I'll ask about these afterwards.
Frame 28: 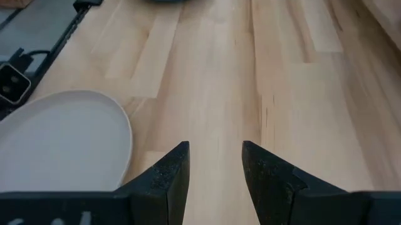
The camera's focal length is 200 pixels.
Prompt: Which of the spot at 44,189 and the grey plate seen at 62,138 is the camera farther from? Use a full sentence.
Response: Out of the spot at 44,189 and the grey plate seen at 62,138, the one further from the camera is the grey plate seen at 62,138.

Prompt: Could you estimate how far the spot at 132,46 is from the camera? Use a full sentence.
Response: The range from the camera to the spot at 132,46 is 34.5cm.

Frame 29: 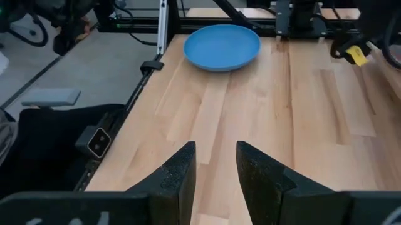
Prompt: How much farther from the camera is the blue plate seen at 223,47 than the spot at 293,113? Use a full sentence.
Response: The additional distance from the camera to the blue plate seen at 223,47, beyond the spot at 293,113, is 14.9cm.

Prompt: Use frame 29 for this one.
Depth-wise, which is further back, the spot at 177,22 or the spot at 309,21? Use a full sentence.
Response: From the camera's viewpoint, the farther of the spot at 177,22 and the spot at 309,21 is the spot at 177,22.

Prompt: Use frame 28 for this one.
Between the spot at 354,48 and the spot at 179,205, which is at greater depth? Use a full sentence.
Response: Between the spot at 354,48 and the spot at 179,205, the object deeper in the scene is the spot at 354,48.

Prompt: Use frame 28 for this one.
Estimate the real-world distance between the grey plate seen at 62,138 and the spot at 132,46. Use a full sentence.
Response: The estimated distance from the spot at 132,46 to the grey plate seen at 62,138 is 18.2cm.

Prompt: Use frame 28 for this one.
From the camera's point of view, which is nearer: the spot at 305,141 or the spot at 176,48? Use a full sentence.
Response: Of the two, the spot at 305,141 and the spot at 176,48, the one nearest the camera is the spot at 305,141.

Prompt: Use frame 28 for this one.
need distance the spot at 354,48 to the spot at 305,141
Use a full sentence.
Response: The spot at 354,48 and the spot at 305,141 sit about 19.1cm from each other.

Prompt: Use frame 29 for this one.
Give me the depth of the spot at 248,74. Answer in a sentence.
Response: The camera's distance to the spot at 248,74 comes out to 47.7cm.

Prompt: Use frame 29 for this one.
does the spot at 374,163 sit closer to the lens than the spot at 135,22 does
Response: yes

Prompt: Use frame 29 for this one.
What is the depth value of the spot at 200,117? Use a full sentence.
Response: The distance from the camera to the spot at 200,117 is 41.0cm.

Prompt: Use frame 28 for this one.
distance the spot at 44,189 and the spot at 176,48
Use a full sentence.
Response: A string stretched from the spot at 44,189 to the spot at 176,48 would measure 25.9cm.

